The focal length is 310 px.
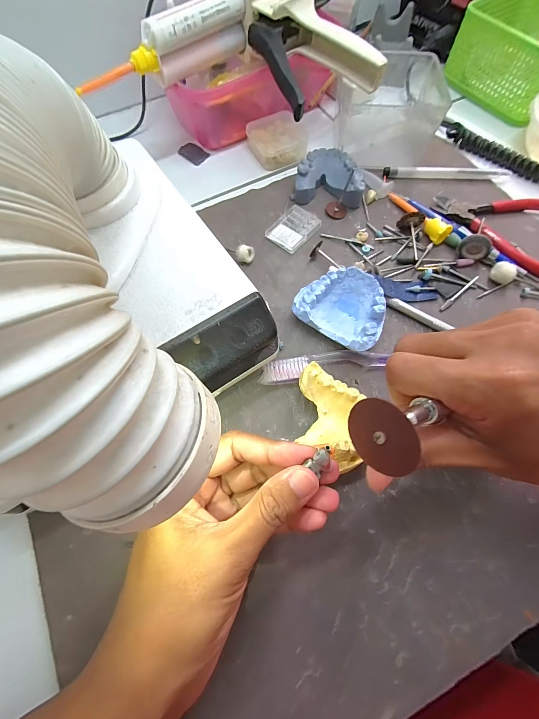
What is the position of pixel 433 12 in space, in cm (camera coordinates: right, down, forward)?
(19.9, -42.2, 37.8)

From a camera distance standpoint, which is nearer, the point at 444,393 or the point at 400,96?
the point at 444,393

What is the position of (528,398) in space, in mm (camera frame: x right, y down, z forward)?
(103, 15, 123)

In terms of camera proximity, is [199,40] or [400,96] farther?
[400,96]

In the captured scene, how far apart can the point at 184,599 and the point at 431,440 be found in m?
0.132

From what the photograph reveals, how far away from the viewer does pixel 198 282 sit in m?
0.197

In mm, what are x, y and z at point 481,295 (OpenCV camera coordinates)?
(183, -55, 269)

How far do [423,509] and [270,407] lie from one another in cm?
12.3

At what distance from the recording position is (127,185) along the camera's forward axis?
0.204 meters

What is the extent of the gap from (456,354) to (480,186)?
0.916 feet

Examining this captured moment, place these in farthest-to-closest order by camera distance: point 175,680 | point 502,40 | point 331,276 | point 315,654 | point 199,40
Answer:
point 502,40 > point 199,40 > point 331,276 > point 315,654 > point 175,680

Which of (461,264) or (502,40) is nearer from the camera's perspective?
(461,264)

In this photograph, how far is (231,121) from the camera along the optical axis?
339 millimetres

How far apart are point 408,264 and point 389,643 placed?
274 mm

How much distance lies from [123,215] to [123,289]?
0.053 meters

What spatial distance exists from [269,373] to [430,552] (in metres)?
0.156

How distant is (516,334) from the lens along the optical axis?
0.135 meters

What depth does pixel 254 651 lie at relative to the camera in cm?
18.1

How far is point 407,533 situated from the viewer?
0.202 meters

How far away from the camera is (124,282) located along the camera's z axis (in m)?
0.197

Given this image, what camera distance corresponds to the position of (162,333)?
18.3 cm

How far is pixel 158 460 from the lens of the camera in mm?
95

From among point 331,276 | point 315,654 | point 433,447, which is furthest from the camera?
point 331,276
